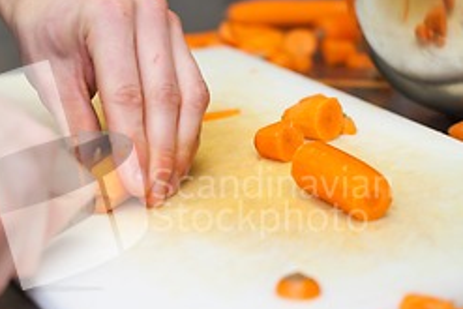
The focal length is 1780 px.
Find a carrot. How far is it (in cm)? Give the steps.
Location: (285, 10)
Opposite edges: (225, 14), (347, 8)
Apparent span = √((347 - 225)² + (14 - 8)²) = 122 px
Physical span ≈ 14.5 cm
Distance = focal length · physical span / apparent span = 1780 · 14.5 / 122 = 211.6 cm
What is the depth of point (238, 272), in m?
1.424
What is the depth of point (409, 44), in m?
1.732
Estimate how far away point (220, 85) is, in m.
1.817
